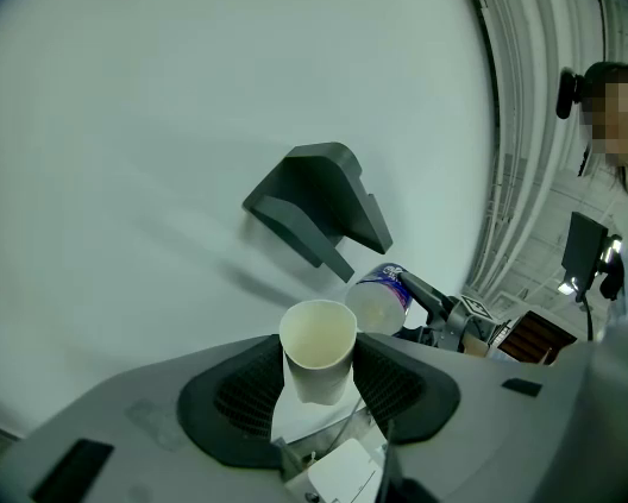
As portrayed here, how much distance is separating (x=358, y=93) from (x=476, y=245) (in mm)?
2380

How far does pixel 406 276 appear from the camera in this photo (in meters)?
0.26

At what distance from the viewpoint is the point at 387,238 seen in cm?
23.0

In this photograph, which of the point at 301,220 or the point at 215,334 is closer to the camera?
the point at 301,220

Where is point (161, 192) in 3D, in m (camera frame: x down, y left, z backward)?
(-0.058, 0.152, -0.142)

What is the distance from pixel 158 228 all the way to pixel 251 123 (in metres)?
0.15

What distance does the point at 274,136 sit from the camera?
18.5 cm

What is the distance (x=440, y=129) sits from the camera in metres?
0.39

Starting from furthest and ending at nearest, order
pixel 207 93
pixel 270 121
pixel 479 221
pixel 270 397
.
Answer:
pixel 479 221 → pixel 270 121 → pixel 207 93 → pixel 270 397

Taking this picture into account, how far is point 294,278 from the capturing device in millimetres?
289

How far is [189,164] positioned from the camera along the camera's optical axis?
0.15m

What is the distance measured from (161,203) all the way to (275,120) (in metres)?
0.15

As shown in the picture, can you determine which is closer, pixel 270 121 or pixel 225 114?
pixel 225 114

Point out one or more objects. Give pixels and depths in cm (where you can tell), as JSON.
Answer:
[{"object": "person", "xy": [620, 112]}, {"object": "empty cardboard tube", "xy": [319, 349], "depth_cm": 10.1}, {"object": "holder", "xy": [319, 202], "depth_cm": 25.5}]

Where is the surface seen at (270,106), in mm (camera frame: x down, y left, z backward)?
(-165, 50, -168)

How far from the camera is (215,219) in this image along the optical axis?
0.19m

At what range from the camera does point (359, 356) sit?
84 millimetres

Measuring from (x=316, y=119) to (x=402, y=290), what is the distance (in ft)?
0.89
